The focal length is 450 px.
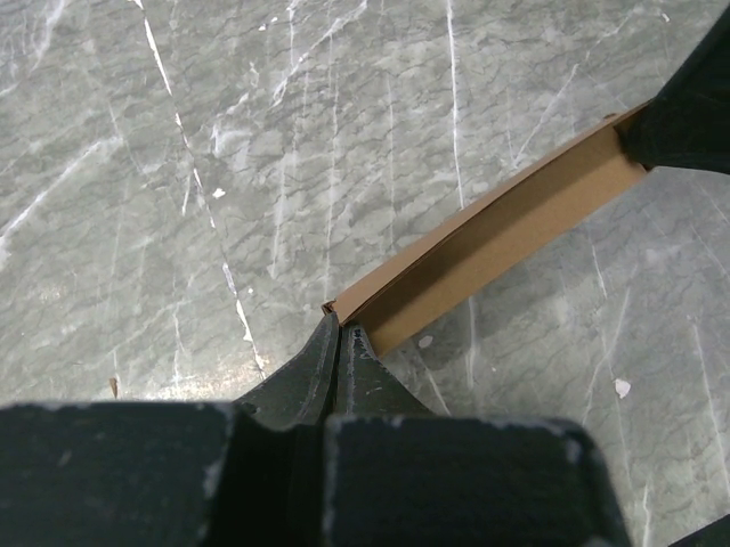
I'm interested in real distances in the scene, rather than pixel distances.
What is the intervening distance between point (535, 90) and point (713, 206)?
0.13m

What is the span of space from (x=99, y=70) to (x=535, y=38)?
283mm

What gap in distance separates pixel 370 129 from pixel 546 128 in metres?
0.11

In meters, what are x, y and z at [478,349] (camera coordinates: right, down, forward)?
(0.061, 0.039, 0.236)

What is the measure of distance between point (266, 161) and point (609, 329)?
0.707 ft

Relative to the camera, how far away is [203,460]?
0.03 meters

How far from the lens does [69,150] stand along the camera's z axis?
25.7 centimetres

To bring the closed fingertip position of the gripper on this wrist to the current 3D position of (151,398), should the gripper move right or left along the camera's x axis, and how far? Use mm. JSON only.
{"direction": "left", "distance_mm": 100}

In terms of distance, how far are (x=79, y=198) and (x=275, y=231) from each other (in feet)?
0.37

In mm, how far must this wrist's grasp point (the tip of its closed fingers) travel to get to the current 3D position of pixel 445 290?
36

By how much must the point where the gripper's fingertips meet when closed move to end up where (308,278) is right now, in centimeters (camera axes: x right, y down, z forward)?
(-2.4, -1.6, 9.3)

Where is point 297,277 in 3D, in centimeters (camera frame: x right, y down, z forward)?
(-3.6, 0.1, 24.2)

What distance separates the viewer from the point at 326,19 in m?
0.29

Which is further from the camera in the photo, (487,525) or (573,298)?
(573,298)

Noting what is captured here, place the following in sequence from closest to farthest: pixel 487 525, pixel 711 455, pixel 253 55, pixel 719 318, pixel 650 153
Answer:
pixel 487 525 < pixel 650 153 < pixel 711 455 < pixel 719 318 < pixel 253 55

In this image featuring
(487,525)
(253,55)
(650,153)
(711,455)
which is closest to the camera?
(487,525)

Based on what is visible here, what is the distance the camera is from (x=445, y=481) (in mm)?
30

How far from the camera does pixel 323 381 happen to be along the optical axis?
0.09 m

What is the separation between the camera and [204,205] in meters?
0.25

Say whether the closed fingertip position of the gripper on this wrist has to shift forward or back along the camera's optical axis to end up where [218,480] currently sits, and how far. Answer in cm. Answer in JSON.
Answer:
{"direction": "back", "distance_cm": 11.5}

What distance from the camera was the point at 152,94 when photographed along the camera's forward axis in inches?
10.69

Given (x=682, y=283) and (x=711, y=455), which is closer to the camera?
(x=711, y=455)

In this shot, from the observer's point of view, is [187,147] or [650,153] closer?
[650,153]

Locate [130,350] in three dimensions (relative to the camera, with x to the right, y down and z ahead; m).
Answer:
(-0.119, 0.038, 0.227)

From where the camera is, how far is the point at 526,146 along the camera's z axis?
0.898ft

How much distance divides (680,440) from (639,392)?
3.0 cm

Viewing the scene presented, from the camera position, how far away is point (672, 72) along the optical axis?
0.974 feet
